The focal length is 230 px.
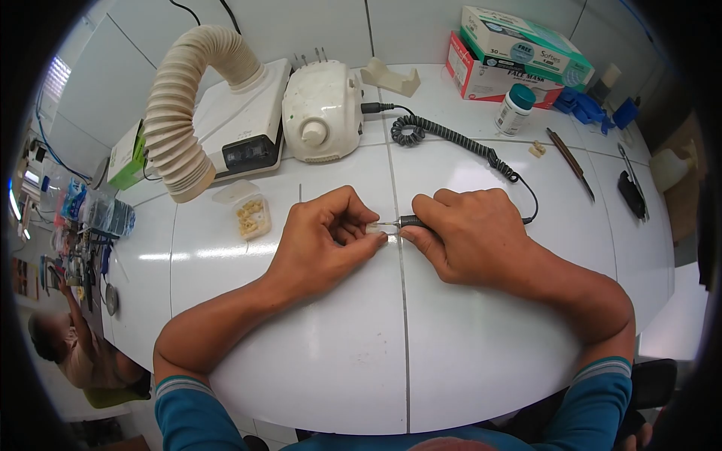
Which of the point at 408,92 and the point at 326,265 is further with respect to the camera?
the point at 408,92

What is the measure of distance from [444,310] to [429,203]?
0.417 ft

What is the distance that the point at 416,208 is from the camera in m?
0.237

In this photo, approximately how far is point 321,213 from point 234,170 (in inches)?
6.75

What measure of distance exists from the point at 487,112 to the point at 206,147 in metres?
0.444

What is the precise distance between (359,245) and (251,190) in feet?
0.566

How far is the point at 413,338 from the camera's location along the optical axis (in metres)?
0.246

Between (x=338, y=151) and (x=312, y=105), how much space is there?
7.0 cm

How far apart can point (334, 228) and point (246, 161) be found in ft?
0.506

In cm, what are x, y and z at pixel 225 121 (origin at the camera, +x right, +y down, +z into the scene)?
(-20.4, -16.7, 27.1)

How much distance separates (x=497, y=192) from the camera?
208 mm

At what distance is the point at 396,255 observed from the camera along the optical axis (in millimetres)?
271

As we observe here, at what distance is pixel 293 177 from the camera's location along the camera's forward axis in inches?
12.48

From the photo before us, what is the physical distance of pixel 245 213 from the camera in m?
0.299

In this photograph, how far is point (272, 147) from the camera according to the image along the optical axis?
0.275 m

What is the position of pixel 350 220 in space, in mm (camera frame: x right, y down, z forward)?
(-13, -15, 262)

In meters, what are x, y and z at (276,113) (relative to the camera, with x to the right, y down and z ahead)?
(-0.119, -0.168, 0.277)

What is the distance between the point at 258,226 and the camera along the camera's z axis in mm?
296

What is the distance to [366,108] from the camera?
0.291 m
